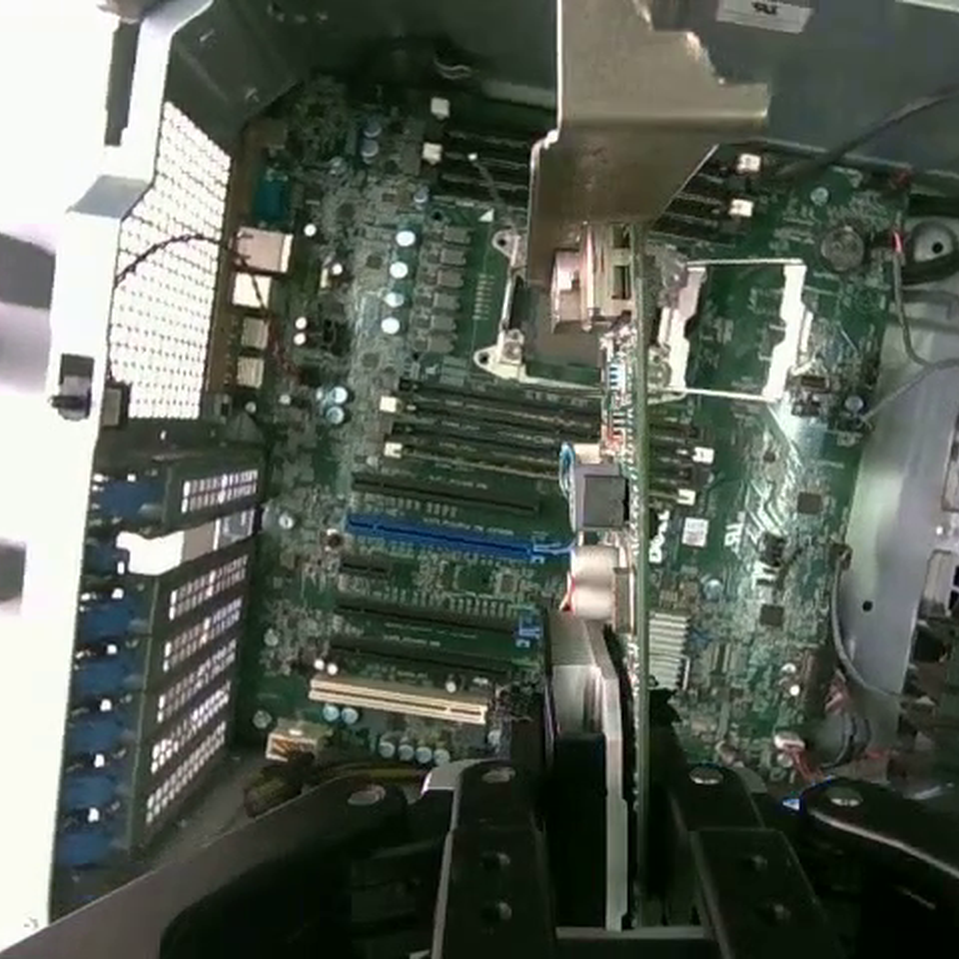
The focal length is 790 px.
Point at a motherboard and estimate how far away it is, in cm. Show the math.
Location: (420, 400)
Opposite edges: (249, 415), (857, 461)
Apparent size = sqrt((857 - 249)**2 + (461 - 415)**2) = 610 px
Physical size ~ 29.6 cm
Distance from the camera = focal length * physical size / apparent size = 790 * 29.6 / 610 = 38.3 cm
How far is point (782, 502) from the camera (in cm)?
38.7
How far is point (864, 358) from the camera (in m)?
0.382
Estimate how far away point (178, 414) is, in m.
0.317
